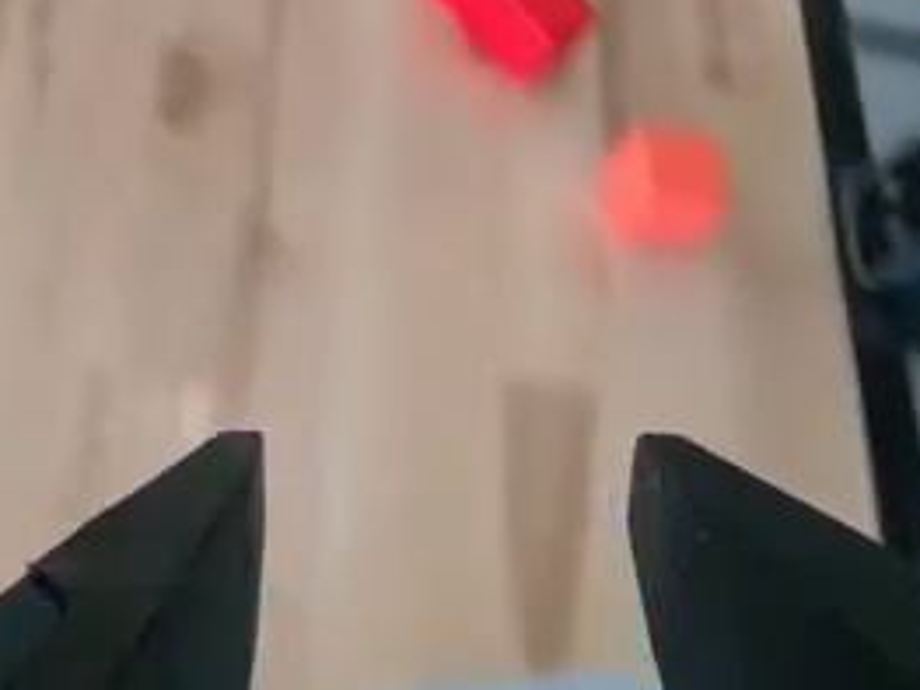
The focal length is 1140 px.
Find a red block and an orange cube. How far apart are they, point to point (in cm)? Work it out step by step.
Red block: at (522, 8), depth: about 41.1 cm
Orange cube: at (662, 166), depth: about 39.2 cm
Difference in the image plane: about 7.5 cm
Depth difference = 41.1 - 39.2 = 1.9 cm
Total distance = sqrt(difference in the image plane^2 + depth difference^2) = sqrt(7.5^2 + 1.9^2) = 7.7 cm
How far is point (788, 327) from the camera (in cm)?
41.1
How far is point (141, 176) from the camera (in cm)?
37.8
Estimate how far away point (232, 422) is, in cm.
34.9
